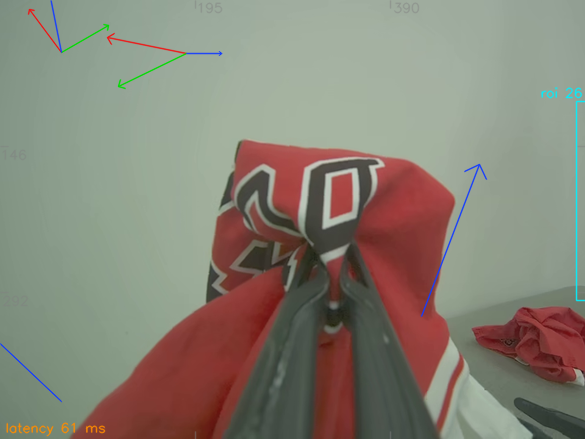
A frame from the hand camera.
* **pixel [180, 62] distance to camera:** 498 mm
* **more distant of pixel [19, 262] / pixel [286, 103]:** pixel [286, 103]
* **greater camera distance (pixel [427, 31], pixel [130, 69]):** pixel [427, 31]
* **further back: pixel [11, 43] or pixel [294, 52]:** pixel [294, 52]
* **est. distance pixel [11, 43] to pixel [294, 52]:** 406 mm
